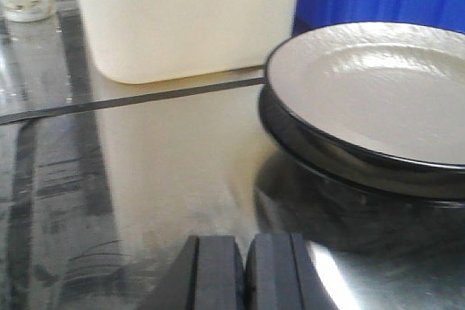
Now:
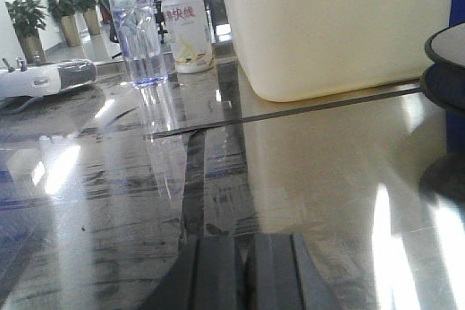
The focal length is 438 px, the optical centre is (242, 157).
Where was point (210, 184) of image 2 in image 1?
[41, 205]
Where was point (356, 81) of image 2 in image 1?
[205, 67]
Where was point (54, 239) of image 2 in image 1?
out of view
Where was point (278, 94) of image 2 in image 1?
[124, 76]
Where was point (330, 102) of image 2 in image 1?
[178, 89]
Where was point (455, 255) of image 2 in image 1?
hidden
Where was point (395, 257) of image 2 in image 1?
hidden
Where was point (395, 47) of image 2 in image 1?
[243, 35]
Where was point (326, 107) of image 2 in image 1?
[174, 96]
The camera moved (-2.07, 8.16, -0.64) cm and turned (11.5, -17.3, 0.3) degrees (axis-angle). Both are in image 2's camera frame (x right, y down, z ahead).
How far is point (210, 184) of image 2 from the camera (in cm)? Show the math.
Match in image 1: (41, 205)
Lens distortion: small
With the camera's turn undone = (41, 205) rotated by (-11.5, 17.3, -0.3) degrees = (181, 290)
Parallax in y = 290 - 184 = 106 px
Pixels from centre = 290 - 157 = 133 px
Depth = (focal length · move down - pixels from centre · move ahead) / parallax = (438 · 8.16 - 133 · (-0.64)) / 106 = (3574.08 - (-85.12)) / 106 = 3659.2 / 106 = 34.5 cm
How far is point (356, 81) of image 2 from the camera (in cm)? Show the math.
Match in image 1: (205, 67)
Lens distortion: small
With the camera's turn undone = (205, 67) rotated by (-11.5, 17.3, -0.3) degrees = (338, 156)
Parallax in y = 156 - 81 = 75 px
Pixels from centre = 156 - 157 = -1 px
Depth = (focal length · move down - pixels from centre · move ahead) / parallax = (438 · 8.16 - (-1) · (-0.64)) / 75 = (3574.08 - 0.64) / 75 = 3573.44 / 75 = 47.6 cm
